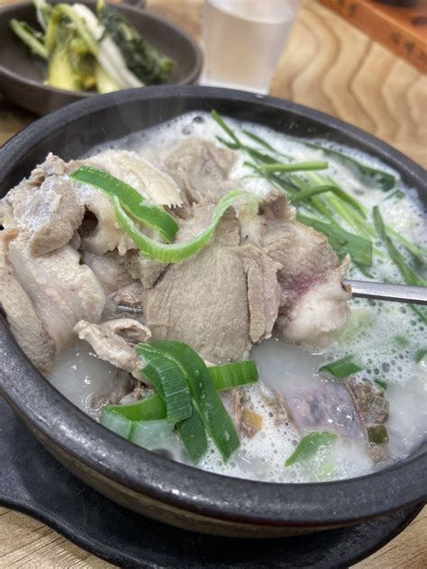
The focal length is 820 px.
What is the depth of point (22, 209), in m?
0.278
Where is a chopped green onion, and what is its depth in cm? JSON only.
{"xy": [177, 248], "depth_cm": 27.6}
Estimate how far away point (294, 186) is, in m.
0.368
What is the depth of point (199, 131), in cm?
37.8
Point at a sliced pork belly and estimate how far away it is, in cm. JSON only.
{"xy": [303, 273], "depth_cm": 29.7}
